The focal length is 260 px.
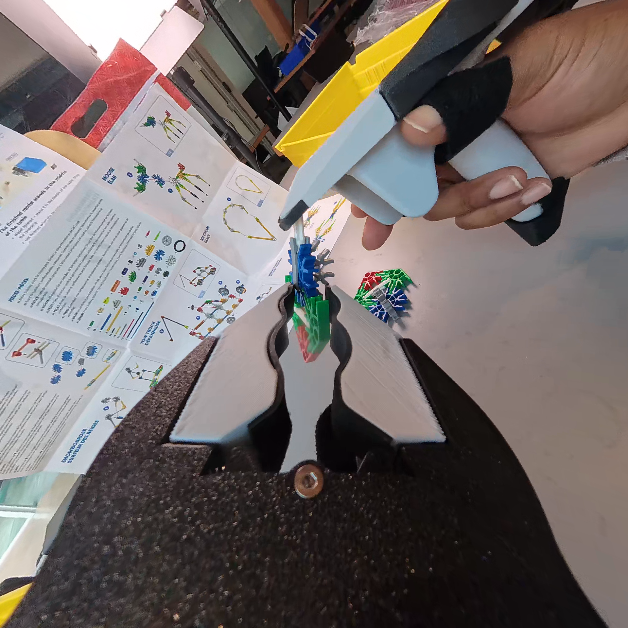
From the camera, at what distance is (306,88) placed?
287.8 cm

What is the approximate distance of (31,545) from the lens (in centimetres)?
231.4

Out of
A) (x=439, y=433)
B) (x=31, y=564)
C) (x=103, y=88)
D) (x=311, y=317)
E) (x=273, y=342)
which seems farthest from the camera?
(x=31, y=564)

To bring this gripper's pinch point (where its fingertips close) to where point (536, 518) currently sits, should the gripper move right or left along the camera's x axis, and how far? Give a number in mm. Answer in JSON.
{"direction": "right", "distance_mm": 43}

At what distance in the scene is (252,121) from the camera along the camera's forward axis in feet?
14.040

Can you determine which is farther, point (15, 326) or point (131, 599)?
point (15, 326)

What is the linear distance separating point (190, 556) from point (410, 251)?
0.947ft

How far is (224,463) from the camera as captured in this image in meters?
0.062

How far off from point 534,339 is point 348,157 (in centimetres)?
16.1

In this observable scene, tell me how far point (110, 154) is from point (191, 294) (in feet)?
0.716

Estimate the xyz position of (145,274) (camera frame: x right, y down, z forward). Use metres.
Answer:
(-0.247, -0.057, 0.385)

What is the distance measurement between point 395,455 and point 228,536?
1.51 inches

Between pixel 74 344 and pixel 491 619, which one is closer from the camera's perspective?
pixel 491 619

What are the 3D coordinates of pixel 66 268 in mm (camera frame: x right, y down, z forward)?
(-307, -57, 327)

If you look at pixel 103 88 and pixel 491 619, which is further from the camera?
pixel 103 88

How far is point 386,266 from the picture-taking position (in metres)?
0.293

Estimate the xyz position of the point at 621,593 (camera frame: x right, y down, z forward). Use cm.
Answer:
(12.2, 11.1, 10.5)

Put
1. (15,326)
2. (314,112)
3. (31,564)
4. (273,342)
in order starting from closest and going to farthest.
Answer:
(273,342)
(15,326)
(314,112)
(31,564)

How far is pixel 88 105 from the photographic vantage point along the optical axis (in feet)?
1.273

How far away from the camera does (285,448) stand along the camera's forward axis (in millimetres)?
248

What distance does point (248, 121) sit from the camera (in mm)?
4285

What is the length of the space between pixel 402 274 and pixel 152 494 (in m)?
0.254

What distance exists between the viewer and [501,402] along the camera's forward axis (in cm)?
16.3

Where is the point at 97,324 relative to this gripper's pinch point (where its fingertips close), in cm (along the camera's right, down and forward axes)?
(-28.5, 2.8, 19.5)

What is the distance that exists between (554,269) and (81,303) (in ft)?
1.597

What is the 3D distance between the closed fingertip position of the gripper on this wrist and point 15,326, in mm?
367

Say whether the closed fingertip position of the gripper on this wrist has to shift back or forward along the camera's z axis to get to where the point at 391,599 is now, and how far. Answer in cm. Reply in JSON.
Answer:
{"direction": "back", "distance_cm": 11.4}
